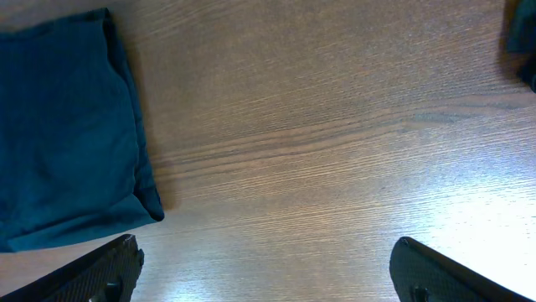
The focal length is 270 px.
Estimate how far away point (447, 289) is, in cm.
6.7
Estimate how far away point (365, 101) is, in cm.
28.3
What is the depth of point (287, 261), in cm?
32.8
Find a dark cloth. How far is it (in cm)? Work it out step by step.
Location: (79, 194)
Endpoints: (36, 26), (83, 241)
Apparent span = √((83 − 36)² + (241 − 26)²) = 220 px
Actual span ≈ 29.8 cm
Depth = focal length × actual span ÷ apparent span = 270 × 29.8 ÷ 220 = 36.6 cm
